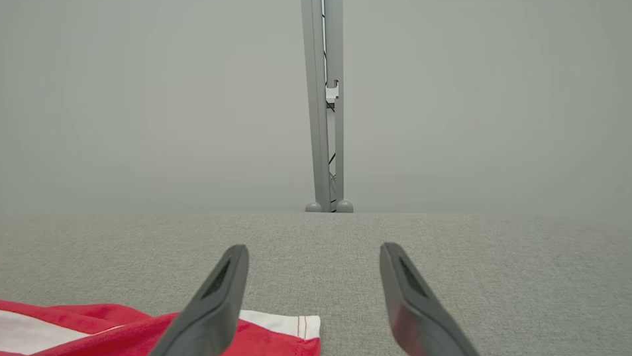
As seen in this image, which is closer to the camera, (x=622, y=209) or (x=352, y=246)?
(x=352, y=246)

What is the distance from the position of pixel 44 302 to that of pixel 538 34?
0.805 m

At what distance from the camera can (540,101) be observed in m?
0.637

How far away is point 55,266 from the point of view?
0.356 m

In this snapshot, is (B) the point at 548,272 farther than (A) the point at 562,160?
No

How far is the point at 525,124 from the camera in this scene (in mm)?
657

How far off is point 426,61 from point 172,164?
58.1cm

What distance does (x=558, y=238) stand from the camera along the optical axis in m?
0.380

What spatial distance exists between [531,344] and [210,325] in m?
0.265

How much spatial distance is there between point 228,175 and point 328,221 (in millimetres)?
398

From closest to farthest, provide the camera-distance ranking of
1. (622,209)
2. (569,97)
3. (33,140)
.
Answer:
(569,97), (622,209), (33,140)

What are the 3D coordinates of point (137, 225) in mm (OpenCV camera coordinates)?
(-256, 68, 457)

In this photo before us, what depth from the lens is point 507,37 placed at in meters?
0.607

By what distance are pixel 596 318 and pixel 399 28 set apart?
53.7 centimetres

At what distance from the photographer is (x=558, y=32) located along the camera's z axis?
0.592 meters

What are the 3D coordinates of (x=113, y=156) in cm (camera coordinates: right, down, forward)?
(-48.1, -5.0, 77.9)

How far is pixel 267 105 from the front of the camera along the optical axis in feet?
2.286

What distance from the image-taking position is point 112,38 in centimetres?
67.5

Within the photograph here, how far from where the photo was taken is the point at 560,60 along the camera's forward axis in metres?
0.608

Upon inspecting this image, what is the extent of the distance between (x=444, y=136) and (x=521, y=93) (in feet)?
0.499

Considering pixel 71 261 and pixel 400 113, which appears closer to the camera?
pixel 71 261

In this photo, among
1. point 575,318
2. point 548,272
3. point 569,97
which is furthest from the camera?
point 569,97

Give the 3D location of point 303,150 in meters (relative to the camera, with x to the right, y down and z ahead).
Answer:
(-0.028, -0.058, 0.728)
